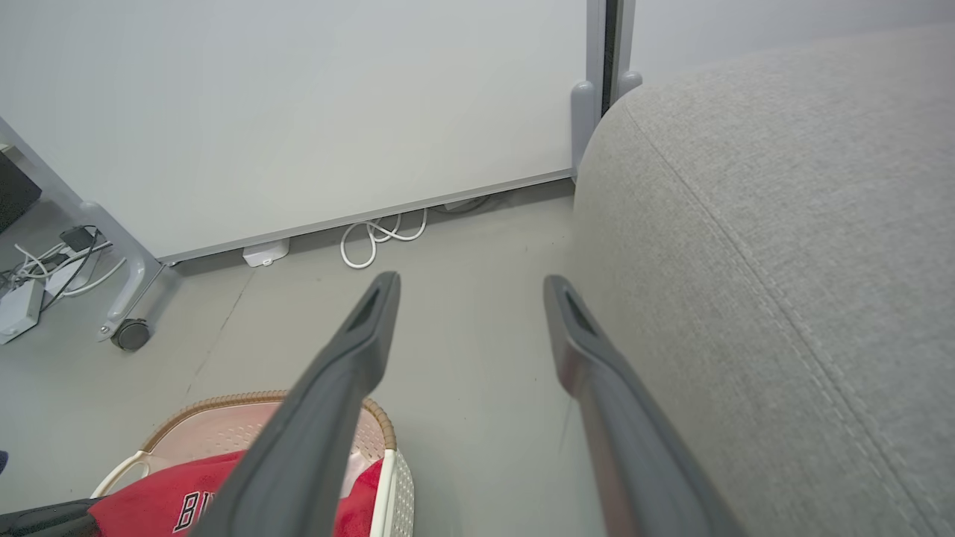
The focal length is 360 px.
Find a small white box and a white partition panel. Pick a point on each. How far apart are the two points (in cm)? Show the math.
Small white box: at (265, 253), depth: about 81.5 cm
White partition panel: at (298, 112), depth: about 59.8 cm
Offset across the image: about 28.9 cm
Depth offset = 81.5 - 59.8 = 21.7 cm
Straight-line distance = sqrt(offset across the image^2 + depth offset^2) = sqrt(28.9^2 + 21.7^2) = 36.1 cm
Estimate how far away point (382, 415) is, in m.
0.352
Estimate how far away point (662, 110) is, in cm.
29.1
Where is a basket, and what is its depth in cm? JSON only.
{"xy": [224, 403], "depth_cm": 39.5}
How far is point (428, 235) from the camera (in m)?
0.787
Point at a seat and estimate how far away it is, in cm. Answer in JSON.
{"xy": [783, 261], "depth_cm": 16.8}
